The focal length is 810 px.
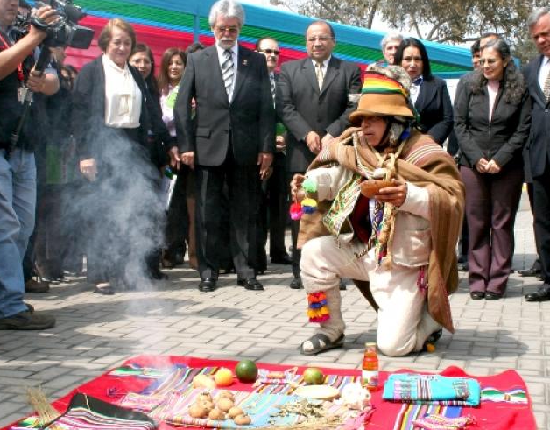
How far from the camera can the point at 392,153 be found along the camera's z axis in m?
5.07

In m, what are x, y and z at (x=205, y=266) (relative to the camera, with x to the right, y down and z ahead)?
(-0.64, 0.47, 7.44)

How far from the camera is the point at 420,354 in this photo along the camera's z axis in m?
5.04

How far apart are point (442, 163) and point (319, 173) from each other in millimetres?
774

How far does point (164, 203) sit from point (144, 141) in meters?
0.89

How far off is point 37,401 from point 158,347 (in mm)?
1497

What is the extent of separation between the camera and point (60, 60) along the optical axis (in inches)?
297

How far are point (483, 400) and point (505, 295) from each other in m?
3.49

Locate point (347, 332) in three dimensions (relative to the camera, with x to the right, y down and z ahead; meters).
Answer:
(0.51, 0.83, 5.69)

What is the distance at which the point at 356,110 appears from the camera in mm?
5038

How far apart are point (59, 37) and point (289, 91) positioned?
2.65 meters

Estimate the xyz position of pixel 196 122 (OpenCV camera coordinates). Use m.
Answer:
(-0.72, -0.86, 7.52)

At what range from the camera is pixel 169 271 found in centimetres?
861

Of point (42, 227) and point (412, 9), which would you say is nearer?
point (42, 227)

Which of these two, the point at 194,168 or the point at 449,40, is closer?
the point at 194,168

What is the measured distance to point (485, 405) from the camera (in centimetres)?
391

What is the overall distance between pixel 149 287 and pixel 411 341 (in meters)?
3.30

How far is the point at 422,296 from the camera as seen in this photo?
501cm

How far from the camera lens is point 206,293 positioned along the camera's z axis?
7254 millimetres

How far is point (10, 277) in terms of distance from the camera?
222 inches

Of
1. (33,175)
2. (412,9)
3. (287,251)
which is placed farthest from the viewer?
(412,9)

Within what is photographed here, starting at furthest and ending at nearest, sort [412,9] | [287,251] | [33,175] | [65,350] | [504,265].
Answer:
[412,9]
[287,251]
[504,265]
[33,175]
[65,350]

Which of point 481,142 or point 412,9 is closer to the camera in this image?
point 481,142
